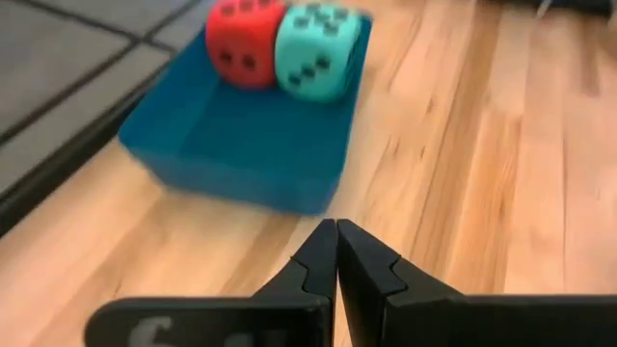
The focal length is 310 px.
As viewed by the camera, the gripper fingers sit, relative to the red die seen at <246, 41>, on the right.
For the teal tray seen at <242, 145> to end up where the red die seen at <246, 41> is, the camera-frame move is 4 mm right, 110 mm up and 3 mm back.
In camera directions, the turquoise die seen at <317, 50> must be moved to the red die seen at <246, 41> by 75 mm left, 15 mm up and 13 mm forward.
